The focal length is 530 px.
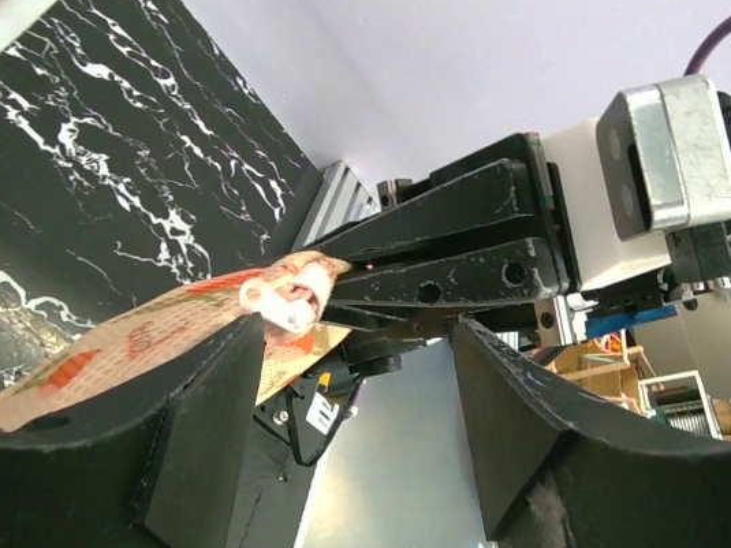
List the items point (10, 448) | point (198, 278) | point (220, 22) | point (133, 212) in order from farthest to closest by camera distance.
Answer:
point (220, 22), point (198, 278), point (133, 212), point (10, 448)

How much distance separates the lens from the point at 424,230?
0.660 ft

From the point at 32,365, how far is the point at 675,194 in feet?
1.254

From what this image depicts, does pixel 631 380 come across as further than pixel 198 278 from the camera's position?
Yes

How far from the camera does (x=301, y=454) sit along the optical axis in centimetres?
52.2

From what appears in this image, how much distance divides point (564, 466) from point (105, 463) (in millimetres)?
58

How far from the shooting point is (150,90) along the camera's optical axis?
1.680 ft

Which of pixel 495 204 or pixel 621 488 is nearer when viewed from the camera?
pixel 621 488

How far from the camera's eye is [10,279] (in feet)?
1.175

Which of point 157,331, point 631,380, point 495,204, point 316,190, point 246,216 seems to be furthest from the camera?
point 631,380

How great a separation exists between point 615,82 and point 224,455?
0.654m

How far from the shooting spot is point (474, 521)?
76.3 centimetres

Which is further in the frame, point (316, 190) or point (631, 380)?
point (631, 380)

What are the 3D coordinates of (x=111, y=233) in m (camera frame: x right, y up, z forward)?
(-0.208, 0.034, 0.432)

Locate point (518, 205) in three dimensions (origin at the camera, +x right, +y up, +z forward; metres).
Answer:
(0.053, 0.024, 0.184)

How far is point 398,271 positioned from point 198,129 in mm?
424

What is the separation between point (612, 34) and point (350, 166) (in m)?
0.371

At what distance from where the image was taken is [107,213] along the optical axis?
43.3 centimetres

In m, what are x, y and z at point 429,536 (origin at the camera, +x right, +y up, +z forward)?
(0.079, -0.323, 0.661)

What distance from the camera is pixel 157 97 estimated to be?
1.694 feet

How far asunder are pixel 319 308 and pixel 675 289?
224mm

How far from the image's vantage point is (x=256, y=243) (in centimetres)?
57.1

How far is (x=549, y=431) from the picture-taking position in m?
0.075
